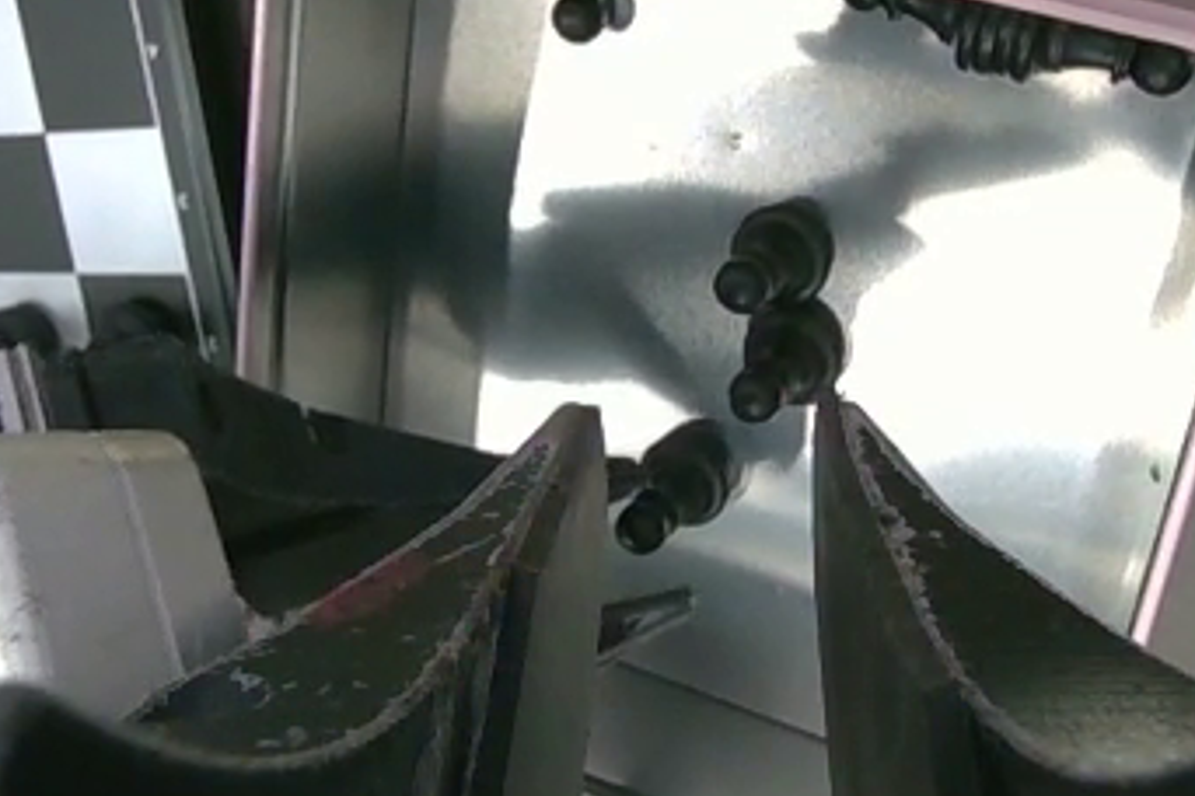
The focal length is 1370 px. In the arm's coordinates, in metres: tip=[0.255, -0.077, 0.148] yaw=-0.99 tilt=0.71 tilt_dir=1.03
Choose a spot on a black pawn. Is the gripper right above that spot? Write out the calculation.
Black pawn: pixel (780, 253)
Spot straight below the gripper: (955, 196)
Gap right in the image ≈ -0.033 m
Gap up in the image ≈ -0.012 m
Image right, in the arm's axes = (cos(yaw), sin(yaw)) = (cos(-0.99), sin(-0.99)) = (0.549, -0.836)
Image up, in the arm's axes = (-sin(yaw), cos(yaw)) = (0.836, 0.549)
Move = gap right · image right + gap up · image up = -0.033 · (0.549, -0.836) + (-0.012) · (0.836, 0.549) = (-0.028, 0.021) m
Target = tip + move = (0.255, -0.077) + (-0.028, 0.021) = (0.227, -0.056) m
Length of the move = √((-0.028)² + 0.021²) = 0.035 m
Lined up (within 0.02 m)? 0.035 ≥ 0.02, so no
